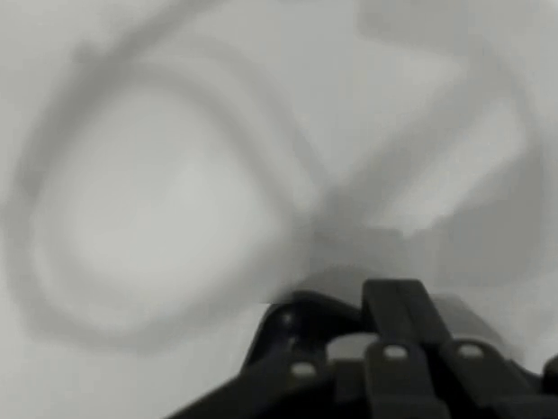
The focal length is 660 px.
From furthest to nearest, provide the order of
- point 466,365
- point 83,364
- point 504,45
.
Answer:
point 83,364, point 504,45, point 466,365

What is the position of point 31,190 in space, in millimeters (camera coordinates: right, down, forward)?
(-76, -6, 202)

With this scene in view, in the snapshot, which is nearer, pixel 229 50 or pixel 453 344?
pixel 453 344

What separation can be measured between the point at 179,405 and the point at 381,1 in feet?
0.448

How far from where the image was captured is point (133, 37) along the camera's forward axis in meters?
0.193

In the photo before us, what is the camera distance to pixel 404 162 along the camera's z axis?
0.190 m

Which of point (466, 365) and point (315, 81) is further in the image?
point (315, 81)

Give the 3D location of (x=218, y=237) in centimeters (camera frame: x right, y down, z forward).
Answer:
(-1.8, 0.9, 19.9)

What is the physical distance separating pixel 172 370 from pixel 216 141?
0.074 metres

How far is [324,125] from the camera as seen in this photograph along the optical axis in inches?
7.54

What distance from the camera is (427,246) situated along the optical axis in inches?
7.60

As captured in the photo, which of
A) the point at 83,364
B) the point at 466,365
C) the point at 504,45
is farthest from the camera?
the point at 83,364

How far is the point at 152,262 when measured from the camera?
0.662 feet

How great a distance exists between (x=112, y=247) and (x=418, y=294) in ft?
0.315

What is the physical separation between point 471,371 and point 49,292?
138 millimetres

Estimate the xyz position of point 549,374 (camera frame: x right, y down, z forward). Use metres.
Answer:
(0.050, 0.030, 0.120)

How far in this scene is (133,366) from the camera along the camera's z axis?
0.682ft

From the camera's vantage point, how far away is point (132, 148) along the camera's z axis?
19.7 centimetres

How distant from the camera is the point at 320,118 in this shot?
191 millimetres

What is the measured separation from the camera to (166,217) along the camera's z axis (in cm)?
19.9

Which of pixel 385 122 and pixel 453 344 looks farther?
pixel 385 122

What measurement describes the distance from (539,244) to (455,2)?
0.072 m

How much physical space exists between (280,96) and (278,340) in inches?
2.77
